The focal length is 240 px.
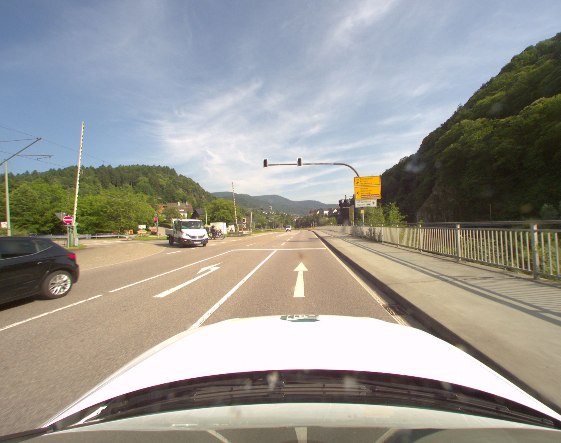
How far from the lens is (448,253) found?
7.61m

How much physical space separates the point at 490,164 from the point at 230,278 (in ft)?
329

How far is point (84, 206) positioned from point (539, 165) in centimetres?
11514

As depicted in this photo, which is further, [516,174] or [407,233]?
[516,174]

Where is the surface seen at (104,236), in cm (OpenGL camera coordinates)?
(-3952, -340, -5688)

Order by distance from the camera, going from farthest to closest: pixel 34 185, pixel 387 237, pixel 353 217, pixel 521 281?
pixel 34 185 > pixel 353 217 > pixel 387 237 > pixel 521 281

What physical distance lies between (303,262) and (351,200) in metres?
11.9

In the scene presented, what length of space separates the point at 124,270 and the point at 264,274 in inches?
223

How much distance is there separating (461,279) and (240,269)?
663cm

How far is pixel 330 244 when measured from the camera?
16077 mm

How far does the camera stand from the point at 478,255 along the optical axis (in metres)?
6.37

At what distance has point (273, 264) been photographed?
9.65 meters

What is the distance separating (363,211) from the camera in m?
21.7

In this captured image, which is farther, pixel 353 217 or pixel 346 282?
pixel 353 217

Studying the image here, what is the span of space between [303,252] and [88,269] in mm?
9279

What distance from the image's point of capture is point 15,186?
7570cm

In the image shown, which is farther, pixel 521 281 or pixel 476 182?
pixel 476 182

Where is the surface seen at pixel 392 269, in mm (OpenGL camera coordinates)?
(3294, -1367, -6700)

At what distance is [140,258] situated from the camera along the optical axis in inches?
505

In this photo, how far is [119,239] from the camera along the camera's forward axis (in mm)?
58125

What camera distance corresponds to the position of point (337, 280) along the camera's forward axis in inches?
252

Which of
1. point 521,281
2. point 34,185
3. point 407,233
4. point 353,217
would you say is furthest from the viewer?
point 34,185

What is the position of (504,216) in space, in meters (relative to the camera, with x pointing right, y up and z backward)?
(65.36, 1.55, -64.88)
